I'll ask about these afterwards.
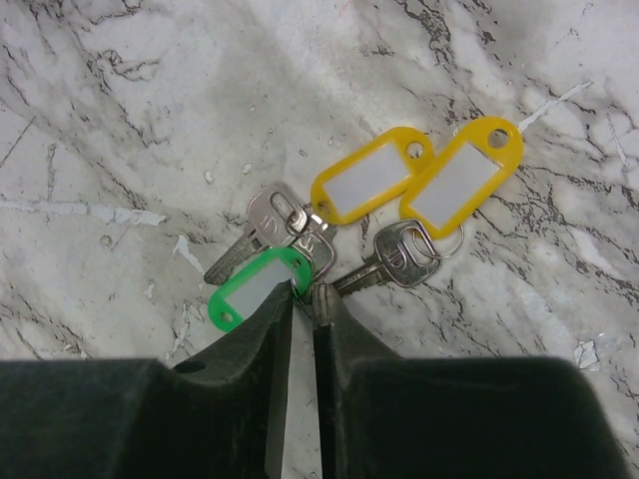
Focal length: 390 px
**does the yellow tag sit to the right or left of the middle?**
right

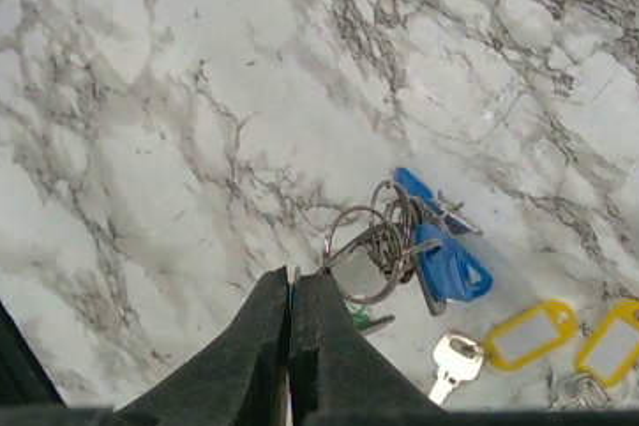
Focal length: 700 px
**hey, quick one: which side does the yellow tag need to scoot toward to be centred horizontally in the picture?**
left

